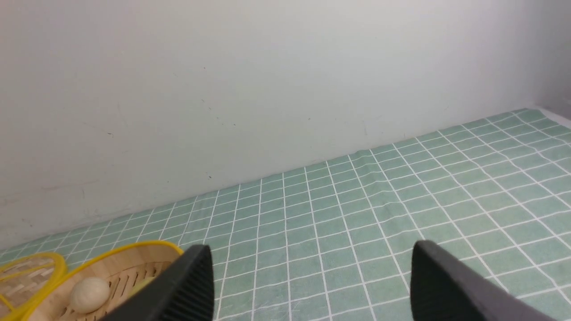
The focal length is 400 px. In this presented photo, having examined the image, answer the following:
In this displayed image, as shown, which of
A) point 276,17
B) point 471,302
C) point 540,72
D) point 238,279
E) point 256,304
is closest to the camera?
point 471,302

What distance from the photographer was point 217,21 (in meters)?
0.728

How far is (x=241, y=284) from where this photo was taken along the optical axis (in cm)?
57.4

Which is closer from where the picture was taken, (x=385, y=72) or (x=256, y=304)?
(x=256, y=304)

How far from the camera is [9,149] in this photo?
82.4 centimetres

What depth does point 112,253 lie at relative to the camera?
63.1 cm

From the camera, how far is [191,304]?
0.324 ft

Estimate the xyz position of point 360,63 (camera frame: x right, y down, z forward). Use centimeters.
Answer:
(12.5, -19.8, 76.8)

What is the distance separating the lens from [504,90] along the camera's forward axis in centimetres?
79.7

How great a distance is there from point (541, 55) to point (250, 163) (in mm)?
603

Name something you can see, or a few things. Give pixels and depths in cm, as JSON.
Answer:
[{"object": "pale bun", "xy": [89, 294], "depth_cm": 56.3}, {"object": "basket", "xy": [130, 254], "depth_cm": 63.3}, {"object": "white wall", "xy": [267, 89], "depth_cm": 79.1}]

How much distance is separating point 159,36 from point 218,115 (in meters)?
0.179

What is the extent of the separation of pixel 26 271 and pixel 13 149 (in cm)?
26.1

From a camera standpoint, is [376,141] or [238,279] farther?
[376,141]

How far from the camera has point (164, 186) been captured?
883 mm

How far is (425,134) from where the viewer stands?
33.05 inches

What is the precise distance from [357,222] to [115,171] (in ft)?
1.760

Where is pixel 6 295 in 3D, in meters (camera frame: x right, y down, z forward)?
(-0.483, 0.214, 0.676)
